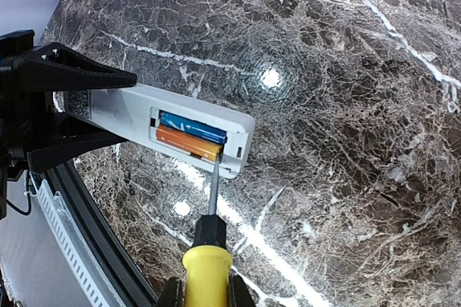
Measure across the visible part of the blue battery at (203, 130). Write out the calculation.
Actual size: about 4.1 cm
Opposite edges: (161, 117), (226, 138)
Apparent size = sqrt((226 - 161)^2 + (138 - 117)^2) = 68 px
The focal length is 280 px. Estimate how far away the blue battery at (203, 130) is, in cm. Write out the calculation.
Distance from the camera = focal length * actual size / apparent size = 280 * 4.1 / 68 = 16.9 cm
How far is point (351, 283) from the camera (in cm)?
17.3
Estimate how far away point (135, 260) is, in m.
0.292
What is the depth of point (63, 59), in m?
0.172
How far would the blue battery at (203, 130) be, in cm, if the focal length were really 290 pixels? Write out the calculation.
Distance from the camera = focal length * actual size / apparent size = 290 * 4.1 / 68 = 17.5 cm
